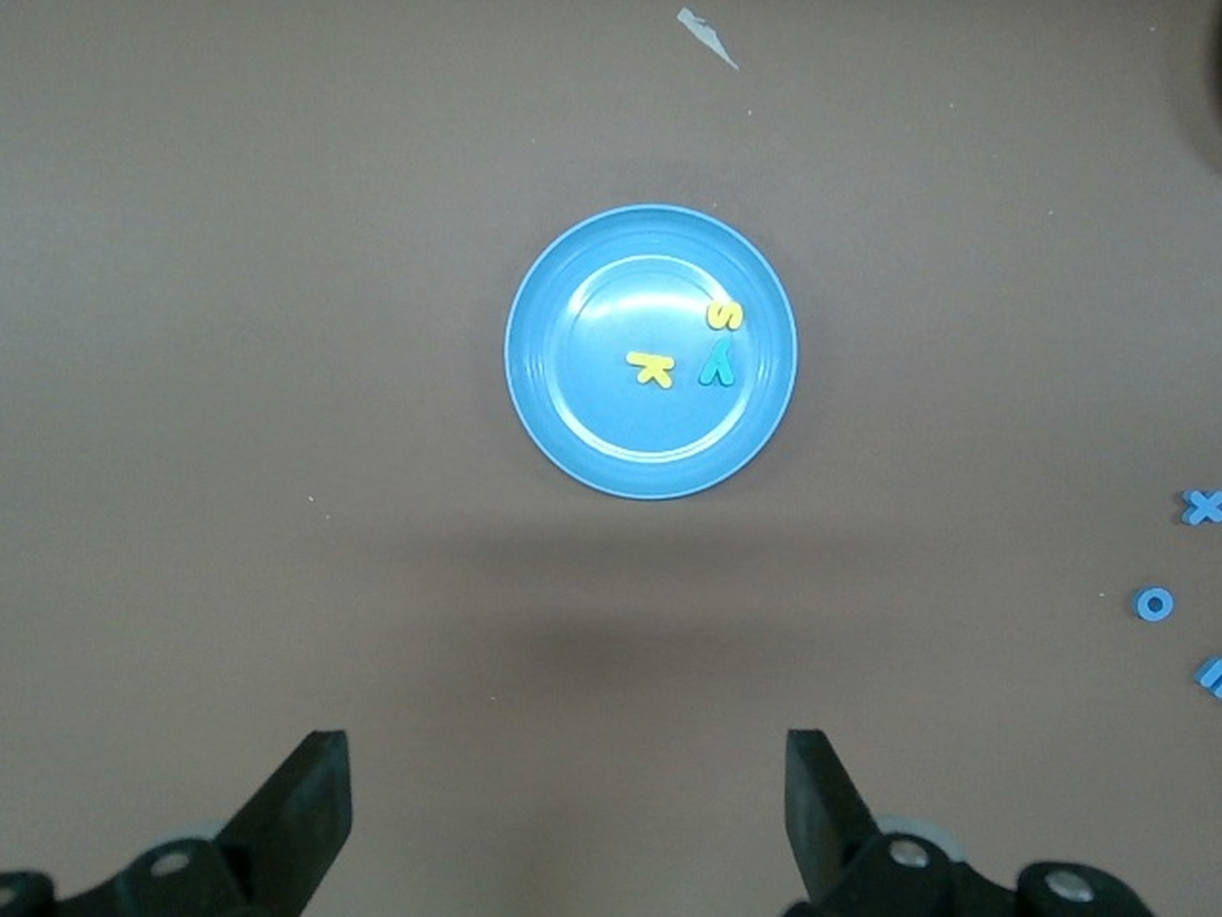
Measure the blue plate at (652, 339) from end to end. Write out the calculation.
True span ≈ 19.7 cm
Edges: (652, 205), (652, 497)
Apparent span = 497 - 205 = 292 px
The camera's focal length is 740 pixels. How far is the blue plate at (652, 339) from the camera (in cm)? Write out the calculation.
Distance from the camera = focal length · true span / apparent span = 740 · 19.7 / 292 = 49.9 cm
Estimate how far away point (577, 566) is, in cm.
54.2
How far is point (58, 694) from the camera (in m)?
0.566
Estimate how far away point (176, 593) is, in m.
0.554
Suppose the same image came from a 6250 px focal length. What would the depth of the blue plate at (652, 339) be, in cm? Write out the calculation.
Distance from the camera = focal length · true span / apparent span = 6250 · 19.7 / 292 = 421.7 cm
